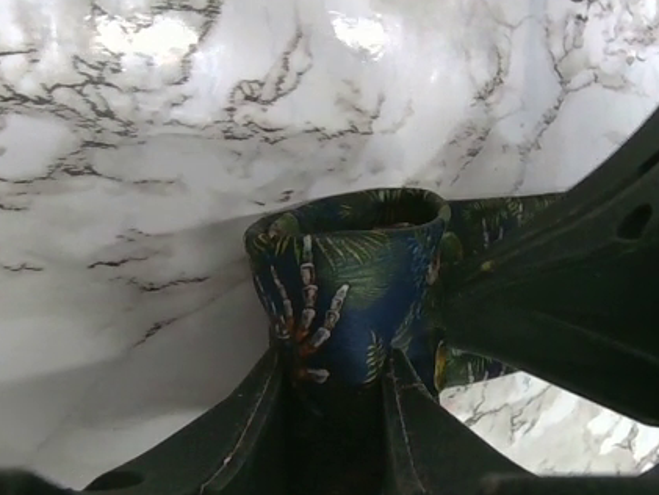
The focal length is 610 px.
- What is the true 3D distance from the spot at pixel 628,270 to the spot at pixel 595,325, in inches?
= 0.8
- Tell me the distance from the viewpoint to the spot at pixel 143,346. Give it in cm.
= 15.6
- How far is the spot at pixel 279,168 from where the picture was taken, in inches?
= 6.7
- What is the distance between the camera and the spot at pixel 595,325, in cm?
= 15.7
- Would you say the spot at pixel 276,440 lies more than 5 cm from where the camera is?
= yes
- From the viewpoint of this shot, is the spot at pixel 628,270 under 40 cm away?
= yes
